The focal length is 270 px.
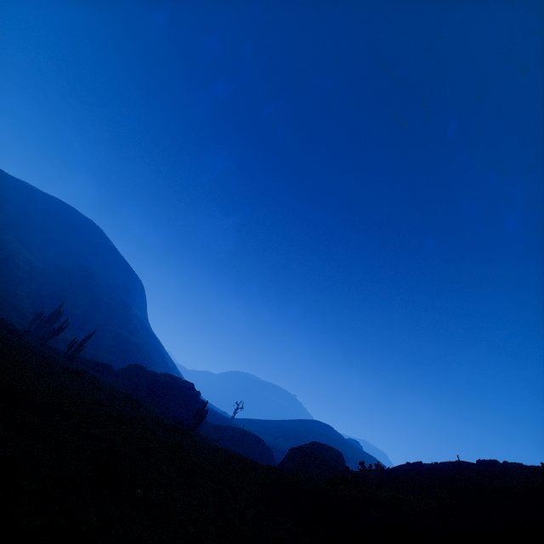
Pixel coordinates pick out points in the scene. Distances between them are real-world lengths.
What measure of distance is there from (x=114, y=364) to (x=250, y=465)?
2529 inches

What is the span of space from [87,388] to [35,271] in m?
75.0

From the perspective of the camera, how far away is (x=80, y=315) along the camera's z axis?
222 feet

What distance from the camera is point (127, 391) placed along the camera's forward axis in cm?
3328

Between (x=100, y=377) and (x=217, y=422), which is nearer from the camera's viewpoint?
(x=100, y=377)

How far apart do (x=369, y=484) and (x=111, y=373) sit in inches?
1588

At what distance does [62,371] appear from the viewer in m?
15.0

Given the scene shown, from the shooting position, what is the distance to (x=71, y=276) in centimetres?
7694

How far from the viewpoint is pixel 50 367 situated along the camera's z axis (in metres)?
13.7

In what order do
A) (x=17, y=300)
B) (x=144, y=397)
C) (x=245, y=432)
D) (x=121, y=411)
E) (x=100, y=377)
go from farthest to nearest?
(x=17, y=300), (x=245, y=432), (x=144, y=397), (x=100, y=377), (x=121, y=411)

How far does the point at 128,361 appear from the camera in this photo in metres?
67.4

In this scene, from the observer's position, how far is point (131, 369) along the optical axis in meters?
41.0

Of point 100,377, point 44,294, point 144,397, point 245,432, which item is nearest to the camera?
point 100,377

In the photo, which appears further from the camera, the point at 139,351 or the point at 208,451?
the point at 139,351

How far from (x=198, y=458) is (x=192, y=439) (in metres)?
6.49

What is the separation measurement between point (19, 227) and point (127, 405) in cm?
9400

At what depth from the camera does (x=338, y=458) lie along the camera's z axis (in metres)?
25.1

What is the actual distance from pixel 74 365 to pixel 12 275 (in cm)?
5527

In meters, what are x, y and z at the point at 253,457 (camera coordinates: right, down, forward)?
(-2.84, 28.83, 42.22)

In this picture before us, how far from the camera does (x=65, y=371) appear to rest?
48.6ft

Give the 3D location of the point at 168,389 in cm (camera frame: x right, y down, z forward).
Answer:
(-1433, 1634, 3775)

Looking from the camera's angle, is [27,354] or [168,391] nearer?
[27,354]

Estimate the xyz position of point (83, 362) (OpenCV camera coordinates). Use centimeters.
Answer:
(-2446, 1176, 3534)
